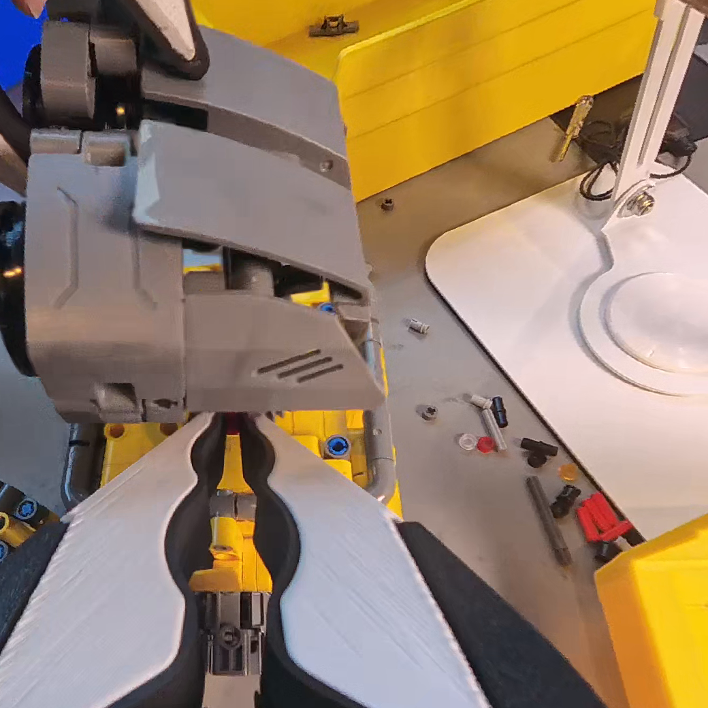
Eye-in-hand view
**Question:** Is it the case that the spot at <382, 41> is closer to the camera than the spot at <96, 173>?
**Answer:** No.

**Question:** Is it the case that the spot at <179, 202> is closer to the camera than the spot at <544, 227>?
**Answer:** Yes.

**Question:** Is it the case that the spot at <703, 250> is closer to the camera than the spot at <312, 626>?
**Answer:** No.

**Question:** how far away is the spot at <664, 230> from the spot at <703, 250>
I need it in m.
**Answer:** 0.023 m.

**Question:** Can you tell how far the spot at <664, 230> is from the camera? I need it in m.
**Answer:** 0.374 m.

